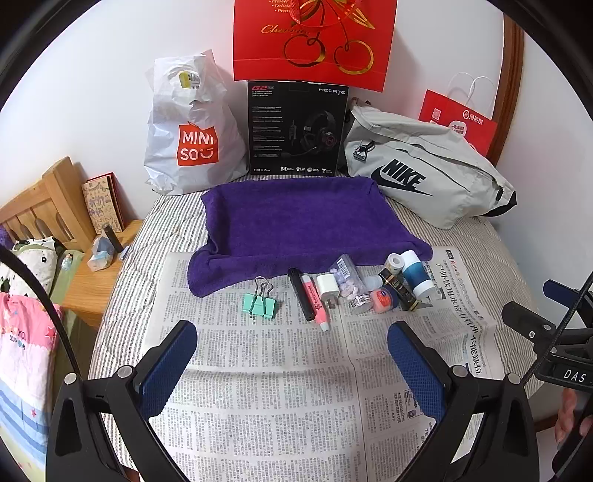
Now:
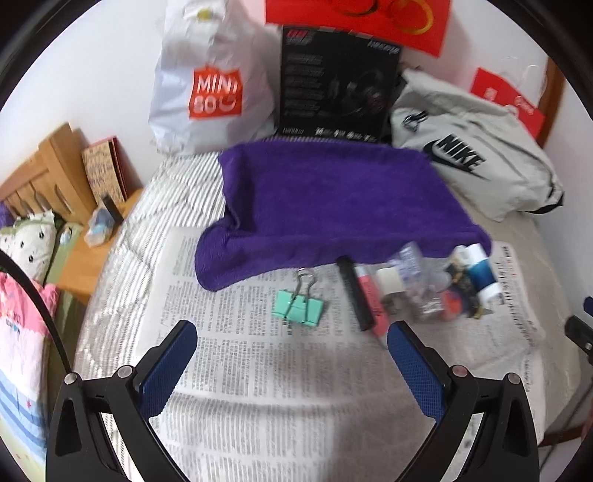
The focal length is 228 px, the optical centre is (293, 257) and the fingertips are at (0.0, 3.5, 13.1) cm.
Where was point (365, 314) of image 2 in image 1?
[309, 309]
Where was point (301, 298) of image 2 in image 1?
[260, 298]
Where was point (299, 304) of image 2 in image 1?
[259, 302]
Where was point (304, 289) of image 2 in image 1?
[265, 293]
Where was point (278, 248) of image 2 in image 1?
[246, 265]
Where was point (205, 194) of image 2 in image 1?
[193, 227]
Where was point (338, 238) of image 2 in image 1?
[289, 255]
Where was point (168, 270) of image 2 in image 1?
[168, 284]
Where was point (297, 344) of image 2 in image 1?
[259, 330]
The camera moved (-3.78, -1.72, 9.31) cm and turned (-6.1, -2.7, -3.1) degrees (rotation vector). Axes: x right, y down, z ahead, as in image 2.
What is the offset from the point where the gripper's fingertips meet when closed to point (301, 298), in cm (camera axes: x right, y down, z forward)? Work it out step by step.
Match in image 1: (260, 298)
Lens distortion: small
Corrected for the turn = (260, 298) rotated by (6.1, 2.7, 3.1) degrees = (270, 272)
Parallax in x = 270 - 301 = -31 px
Pixels from centre = 270 - 293 = -23 px
Depth = (focal length * move right - pixels from centre * move ahead) / parallax = (228 * (-3.78) - (-23) * 9.31) / (-31) = (-861.84 - (-214.13)) / (-31) = -647.71 / (-31) = 20.9 cm
Right of the camera = (x - centre x) * depth / focal length = (301 - 293) * 20.9 / 228 = 0.7 cm
Down from the camera = (y - centre y) * depth / focal length = (298 - 257) * 20.9 / 228 = 3.8 cm
From the fingertips = (right, down, depth) - fingertips = (0.7, 3.8, 20.9) - (0.0, 3.5, 13.1) = (0.7, 0.3, 7.8) cm
Between the fingers? no
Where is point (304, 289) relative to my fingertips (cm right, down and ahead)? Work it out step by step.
Match in image 1: (265, 293)
Lens distortion: small
Corrected for the turn = (265, 293) rotated by (6.1, 2.7, 3.1) degrees = (275, 267)
Parallax in x = 275 - 304 = -29 px
Pixels from centre = 275 - 293 = -18 px
Depth = (focal length * move right - pixels from centre * move ahead) / parallax = (228 * (-3.78) - (-18) * 9.31) / (-29) = (-861.84 - (-167.58)) / (-29) = -694.26 / (-29) = 23.9 cm
Right of the camera = (x - centre x) * depth / focal length = (304 - 293) * 23.9 / 228 = 1.2 cm
Down from the camera = (y - centre y) * depth / focal length = (289 - 257) * 23.9 / 228 = 3.4 cm
From the fingertips = (right, down, depth) - fingertips = (1.2, 3.4, 23.9) - (0.0, 3.5, 13.1) = (1.2, -0.1, 10.8) cm
Between the fingers? no
